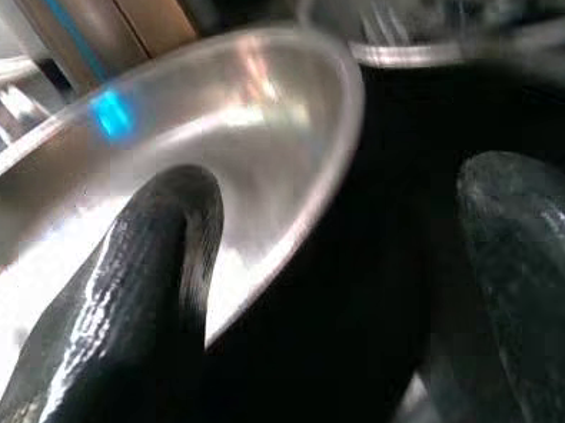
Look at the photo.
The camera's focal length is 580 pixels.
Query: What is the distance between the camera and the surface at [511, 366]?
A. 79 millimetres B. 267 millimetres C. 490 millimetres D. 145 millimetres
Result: A
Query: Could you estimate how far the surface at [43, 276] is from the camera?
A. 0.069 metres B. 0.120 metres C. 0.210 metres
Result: C
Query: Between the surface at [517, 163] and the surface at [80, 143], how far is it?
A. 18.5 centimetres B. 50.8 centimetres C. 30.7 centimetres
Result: A
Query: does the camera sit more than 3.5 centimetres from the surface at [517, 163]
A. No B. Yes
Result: B
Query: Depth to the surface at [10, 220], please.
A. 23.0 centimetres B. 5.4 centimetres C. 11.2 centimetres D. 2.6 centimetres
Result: A
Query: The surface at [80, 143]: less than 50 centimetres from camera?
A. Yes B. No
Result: A
